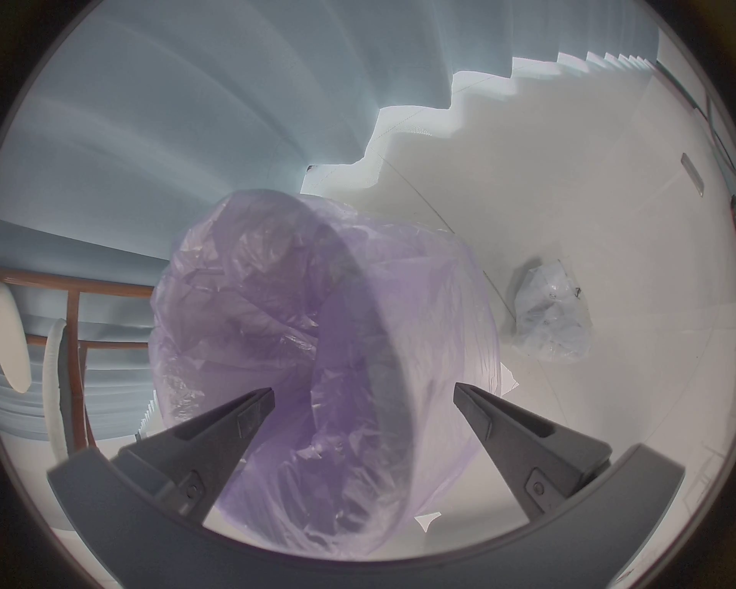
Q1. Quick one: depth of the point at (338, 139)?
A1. 10.5 inches

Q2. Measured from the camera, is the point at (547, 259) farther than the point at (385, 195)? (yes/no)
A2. no

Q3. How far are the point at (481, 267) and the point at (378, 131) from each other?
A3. 14.2 inches

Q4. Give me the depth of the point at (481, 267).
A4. 10.1 inches

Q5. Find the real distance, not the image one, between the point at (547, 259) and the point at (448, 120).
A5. 12.6 inches

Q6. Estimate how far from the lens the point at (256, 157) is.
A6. 10.1 inches

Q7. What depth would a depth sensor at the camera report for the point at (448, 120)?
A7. 11.7 inches

